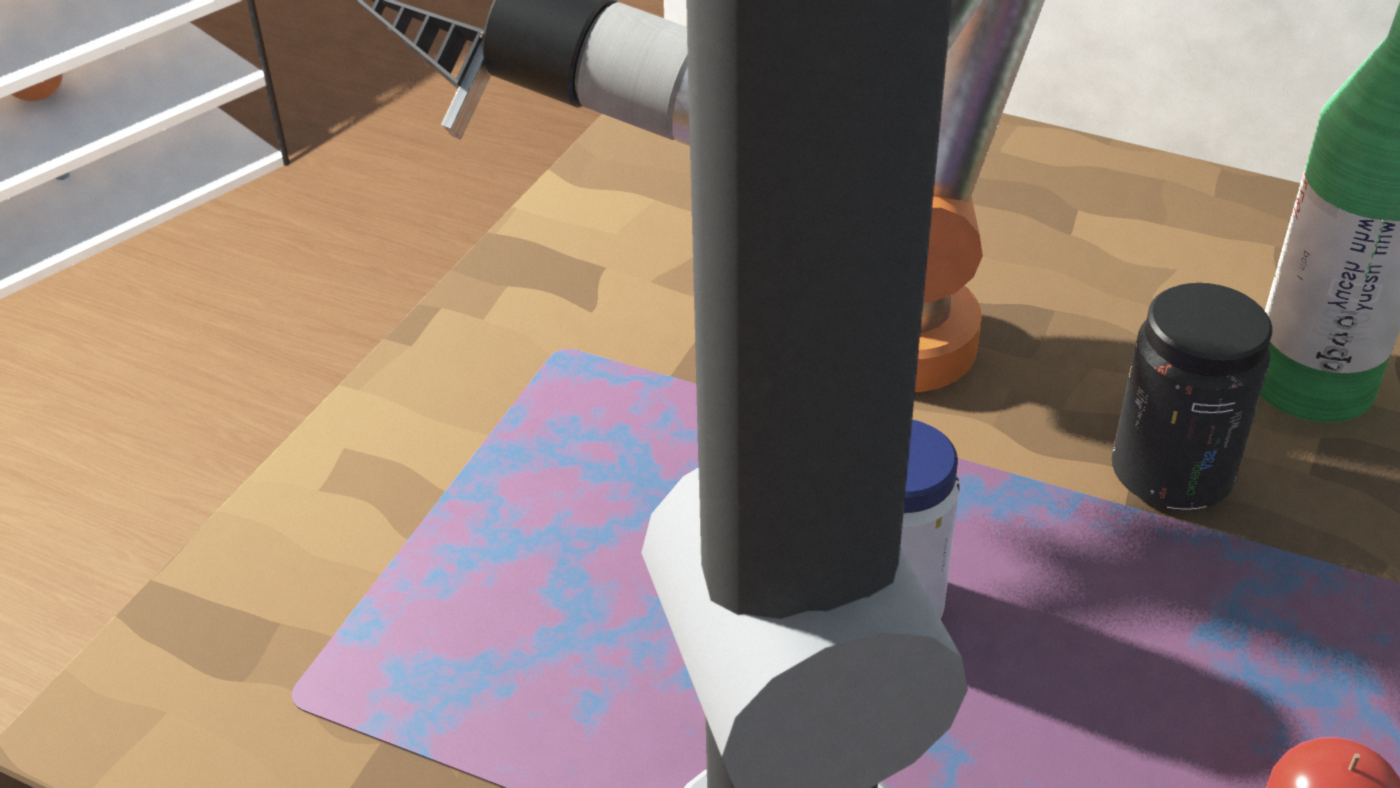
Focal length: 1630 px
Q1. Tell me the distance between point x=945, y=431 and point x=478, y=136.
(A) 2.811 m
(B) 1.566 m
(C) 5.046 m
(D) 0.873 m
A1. B

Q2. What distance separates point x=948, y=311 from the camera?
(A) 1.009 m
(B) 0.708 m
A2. A

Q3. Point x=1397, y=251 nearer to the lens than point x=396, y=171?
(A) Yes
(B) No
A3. A

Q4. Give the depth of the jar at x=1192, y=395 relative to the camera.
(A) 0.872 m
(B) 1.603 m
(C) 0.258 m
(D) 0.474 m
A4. A

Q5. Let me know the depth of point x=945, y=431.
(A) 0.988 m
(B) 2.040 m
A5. A

